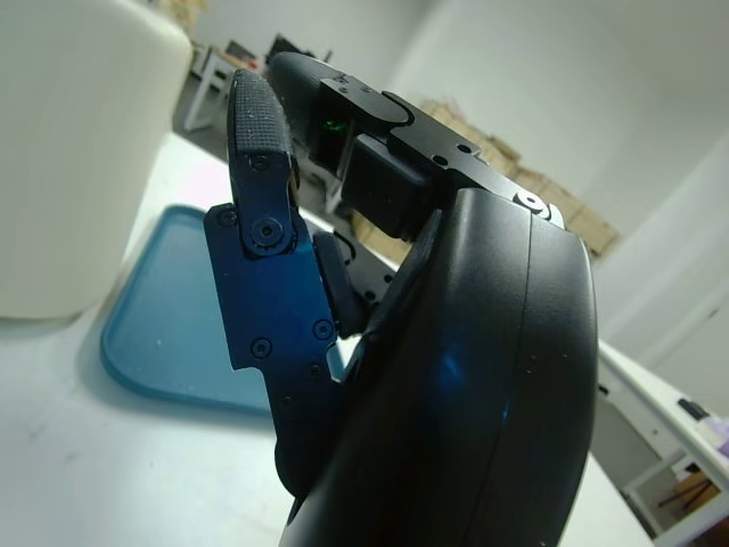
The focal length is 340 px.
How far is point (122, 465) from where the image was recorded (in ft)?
0.46

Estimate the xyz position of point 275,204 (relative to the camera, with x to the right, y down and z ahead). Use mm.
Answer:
(-18, -14, 78)

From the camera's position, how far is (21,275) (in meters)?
0.16

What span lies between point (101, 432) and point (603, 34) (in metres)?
4.05

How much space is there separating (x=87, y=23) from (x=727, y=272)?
12.695 feet

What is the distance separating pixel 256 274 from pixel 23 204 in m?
0.14

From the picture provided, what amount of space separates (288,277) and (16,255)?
0.16 m

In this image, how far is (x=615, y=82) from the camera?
9.646 feet

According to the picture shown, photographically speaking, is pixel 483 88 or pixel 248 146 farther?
pixel 483 88

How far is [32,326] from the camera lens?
164 millimetres

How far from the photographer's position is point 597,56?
2885mm

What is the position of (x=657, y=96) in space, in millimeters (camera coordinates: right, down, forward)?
(2699, -1514, 2947)

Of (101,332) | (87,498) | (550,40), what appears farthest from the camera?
(550,40)

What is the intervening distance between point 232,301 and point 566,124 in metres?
3.80

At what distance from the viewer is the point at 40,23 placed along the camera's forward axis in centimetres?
11.9

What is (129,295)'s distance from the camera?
0.678 feet

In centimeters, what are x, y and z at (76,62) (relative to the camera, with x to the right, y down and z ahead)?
(-10.9, -8.1, 13.2)

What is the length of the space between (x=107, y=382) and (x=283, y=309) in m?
0.14

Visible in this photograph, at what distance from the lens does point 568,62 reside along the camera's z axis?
9.549ft

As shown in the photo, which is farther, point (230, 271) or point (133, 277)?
point (133, 277)

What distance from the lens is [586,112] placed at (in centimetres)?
302.8

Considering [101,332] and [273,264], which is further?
[101,332]

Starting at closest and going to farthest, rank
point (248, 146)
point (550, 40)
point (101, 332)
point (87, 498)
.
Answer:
point (248, 146)
point (87, 498)
point (101, 332)
point (550, 40)
